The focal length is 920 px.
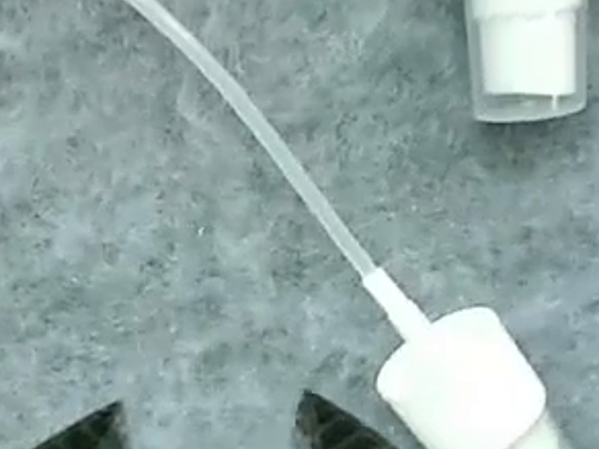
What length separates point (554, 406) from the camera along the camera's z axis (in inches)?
7.06

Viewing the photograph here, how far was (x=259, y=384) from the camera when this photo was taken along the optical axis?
6.73 inches

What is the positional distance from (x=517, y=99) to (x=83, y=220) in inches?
2.98

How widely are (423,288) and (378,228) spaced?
0.014 m

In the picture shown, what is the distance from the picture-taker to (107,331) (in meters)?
0.166

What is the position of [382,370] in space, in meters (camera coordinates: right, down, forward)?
(0.015, 0.026, 0.165)

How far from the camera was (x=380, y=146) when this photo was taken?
0.169 meters

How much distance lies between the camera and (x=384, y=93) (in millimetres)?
168

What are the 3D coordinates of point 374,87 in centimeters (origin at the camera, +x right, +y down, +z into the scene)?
(1.3, -2.4, 16.7)

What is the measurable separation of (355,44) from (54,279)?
0.067 metres

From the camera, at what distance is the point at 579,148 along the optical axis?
0.570 feet

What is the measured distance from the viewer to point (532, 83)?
157mm

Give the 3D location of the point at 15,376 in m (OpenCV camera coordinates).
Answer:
(-0.052, 0.028, 0.164)

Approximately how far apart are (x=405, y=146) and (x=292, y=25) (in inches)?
1.14

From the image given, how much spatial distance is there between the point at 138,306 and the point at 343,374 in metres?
0.040

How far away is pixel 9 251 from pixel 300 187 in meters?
0.053

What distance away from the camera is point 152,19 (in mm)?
160

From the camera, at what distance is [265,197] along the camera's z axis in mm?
166
